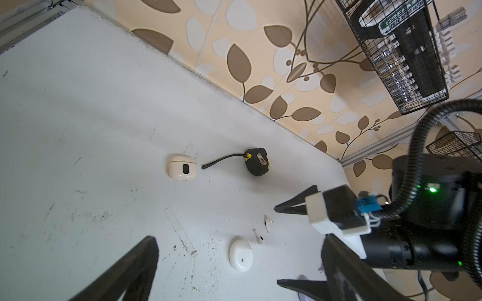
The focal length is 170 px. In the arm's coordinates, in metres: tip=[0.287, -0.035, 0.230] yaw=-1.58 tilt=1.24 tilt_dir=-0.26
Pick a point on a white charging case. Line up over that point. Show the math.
White charging case: at (183, 165)
Spot straight below the gripper: (144, 280)
Error right in the image ≈ 0.006 m
Error up in the image ≈ 0.162 m
Image right, in the arm's axes = (cos(yaw), sin(yaw)) = (cos(-1.58), sin(-1.58)) = (-0.009, -1.000)
Image up, in the arm's axes = (-sin(yaw), cos(yaw)) = (1.000, -0.009)
Move = error right × image right + error up × image up = 0.006 × (-0.009, -1.000) + 0.162 × (1.000, -0.009) = (0.162, -0.007) m
Target = tip + move = (0.287, -0.035) + (0.162, -0.007) = (0.449, -0.042) m
Length of the move = √(0.162² + (-0.007)²) = 0.162 m
Already lined up (within 0.02 m)? 0.162 ≥ 0.02, so no
